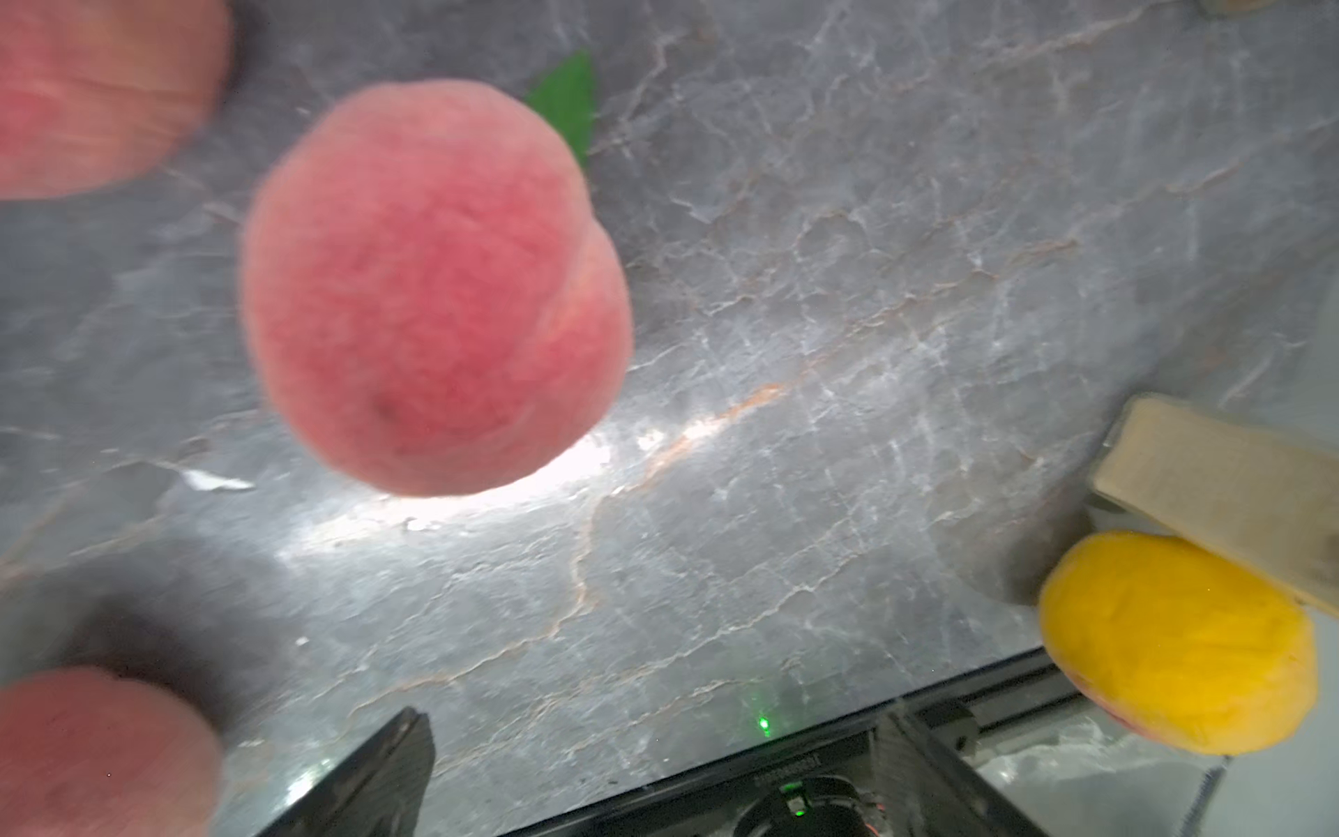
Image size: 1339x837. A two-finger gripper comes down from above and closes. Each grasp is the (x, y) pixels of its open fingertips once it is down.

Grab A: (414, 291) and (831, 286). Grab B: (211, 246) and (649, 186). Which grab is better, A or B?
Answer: B

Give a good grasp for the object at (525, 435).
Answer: [[278, 52], [607, 462]]

